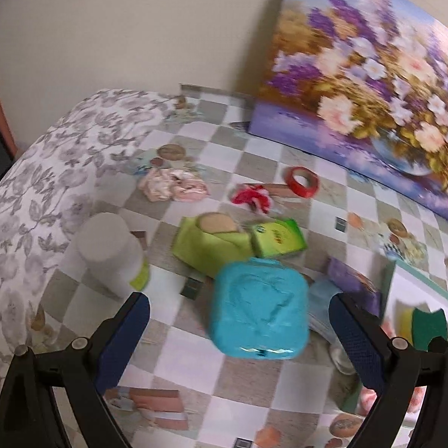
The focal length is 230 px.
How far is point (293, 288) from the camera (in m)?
0.187
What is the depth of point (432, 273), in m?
0.318
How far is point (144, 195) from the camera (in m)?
0.322
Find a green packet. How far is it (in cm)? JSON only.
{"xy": [276, 237], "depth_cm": 28.6}
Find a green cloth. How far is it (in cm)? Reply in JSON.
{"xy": [206, 245], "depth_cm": 25.2}
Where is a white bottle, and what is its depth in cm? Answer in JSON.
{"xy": [110, 256], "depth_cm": 16.6}
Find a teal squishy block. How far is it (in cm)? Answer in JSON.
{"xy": [257, 311], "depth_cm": 17.4}
